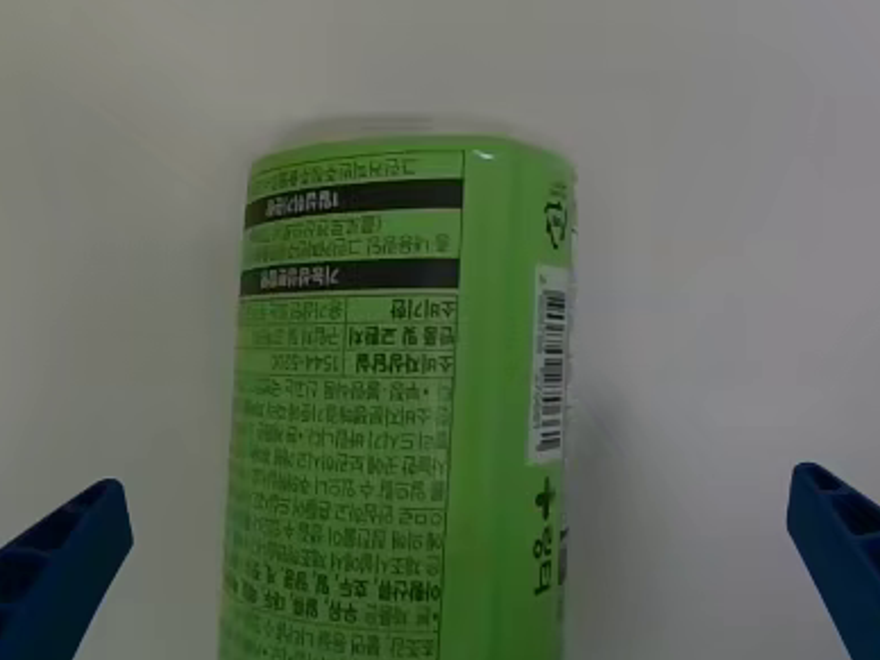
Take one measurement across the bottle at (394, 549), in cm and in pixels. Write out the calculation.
True span: about 6.0 cm
Endpoints: (226, 543), (566, 556)
Span in pixels = sqrt((566 - 226)^2 + (556 - 543)^2) = 340 px
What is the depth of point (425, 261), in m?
0.145
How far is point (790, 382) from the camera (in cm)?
19.5
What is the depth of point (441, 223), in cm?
14.5
